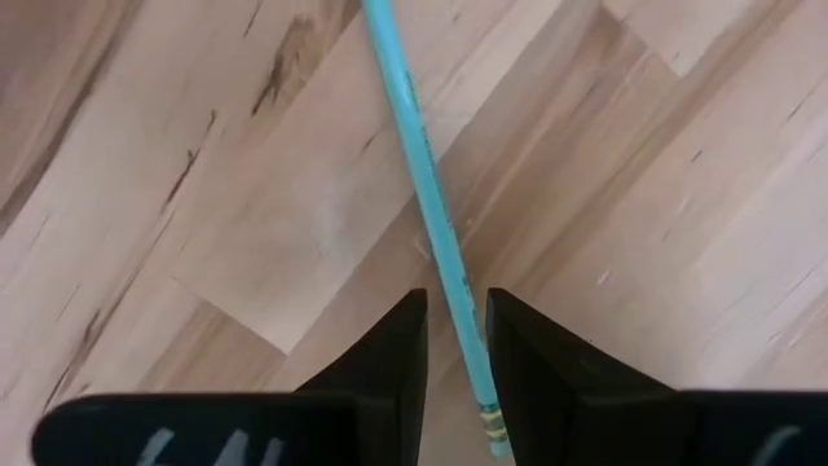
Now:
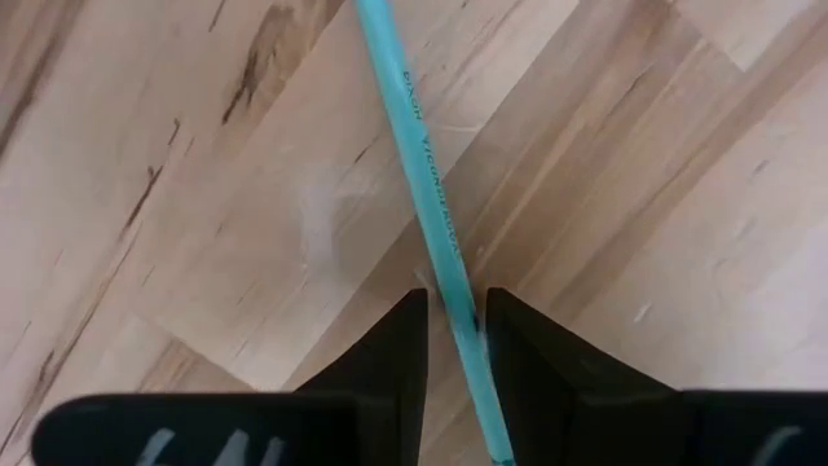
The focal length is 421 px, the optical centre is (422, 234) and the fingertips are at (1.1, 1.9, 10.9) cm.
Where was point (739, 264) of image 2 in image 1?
[683, 236]
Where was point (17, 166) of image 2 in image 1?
[76, 149]
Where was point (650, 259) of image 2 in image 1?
[609, 231]
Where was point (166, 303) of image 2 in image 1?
[200, 268]
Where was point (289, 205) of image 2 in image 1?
[306, 186]
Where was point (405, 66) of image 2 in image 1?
[407, 68]
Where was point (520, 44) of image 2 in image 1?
[501, 51]
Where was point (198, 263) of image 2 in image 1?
[228, 234]
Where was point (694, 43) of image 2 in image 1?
[641, 53]
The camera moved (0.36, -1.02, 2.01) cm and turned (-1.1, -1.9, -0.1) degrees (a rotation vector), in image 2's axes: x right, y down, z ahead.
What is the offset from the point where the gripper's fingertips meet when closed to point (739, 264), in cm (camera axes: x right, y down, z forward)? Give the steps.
In image 1: (683, 236)
Lens distortion: small
Corrected for the turn = (683, 236) rotated by (1.1, 1.9, 0.1) degrees = (703, 228)
Disparity in x = 703 - 739 = -36 px
Pixels from centre = 703 - 422 = 281 px
Depth = (focal length · move right - pixels from centre · move ahead) / disparity = (421 · 0.36 - 281 · 2.01) / (-36) = (151.56 - 564.81) / (-36) = -413.25 / (-36) = 11.5 cm
Right of the camera = (x - centre x) · depth / focal length = (739 - 422) · 11.5 / 421 = 8.7 cm
Down from the camera = (y - centre y) · depth / focal length = (264 - 234) · 11.5 / 421 = 0.8 cm
Offset = (right, down, depth) - fingertips = (8.7, 0.8, 11.5) - (1.1, 1.9, 10.9) = (7.6, -1.1, 0.6) cm
Would the fingertips close on that exact spot? no
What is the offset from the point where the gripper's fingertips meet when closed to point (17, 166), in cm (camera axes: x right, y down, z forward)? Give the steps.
In image 1: (76, 149)
Lens distortion: small
Corrected for the turn = (76, 149) rotated by (1.1, 1.9, 0.1) degrees = (98, 142)
Disparity in x = 98 - 17 = 81 px
Pixels from centre = 98 - 422 = -324 px
Depth = (focal length · move right - pixels from centre · move ahead) / disparity = (421 · 0.36 - (-324) · 2.01) / 81 = (151.56 - (-651.24)) / 81 = 802.8 / 81 = 9.9 cm
Right of the camera ≈ -9.7 cm
Down from the camera ≈ -1.6 cm
Offset = (right, down, depth) - fingertips = (-9.7, -1.6, 9.9) - (1.1, 1.9, 10.9) = (-10.8, -3.5, -1.0) cm
Would the fingertips close on that exact spot? no
